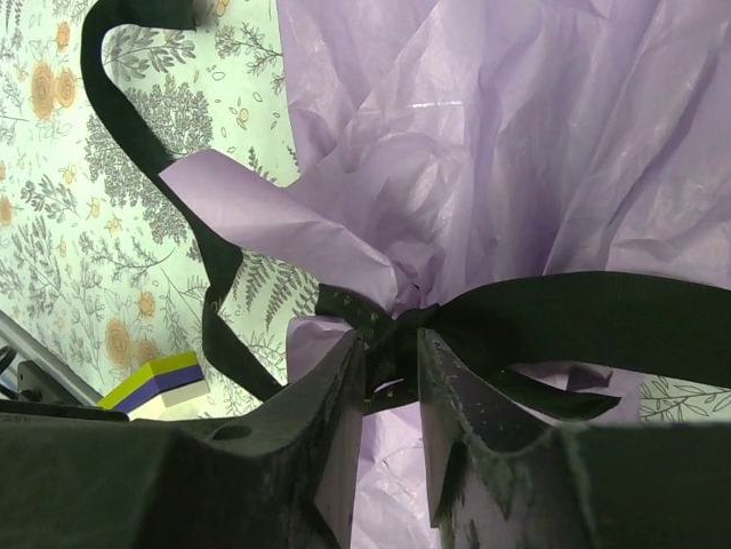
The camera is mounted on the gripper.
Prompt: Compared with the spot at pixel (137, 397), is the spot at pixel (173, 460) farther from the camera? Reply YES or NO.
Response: NO

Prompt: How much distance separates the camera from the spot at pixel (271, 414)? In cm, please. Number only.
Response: 8.5

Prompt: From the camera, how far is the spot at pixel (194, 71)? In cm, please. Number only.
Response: 30.2

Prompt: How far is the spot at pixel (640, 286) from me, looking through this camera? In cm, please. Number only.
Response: 12.5

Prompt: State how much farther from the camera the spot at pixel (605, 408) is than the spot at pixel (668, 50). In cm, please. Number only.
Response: 4.3

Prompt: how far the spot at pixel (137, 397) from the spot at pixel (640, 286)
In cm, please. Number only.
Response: 29.6

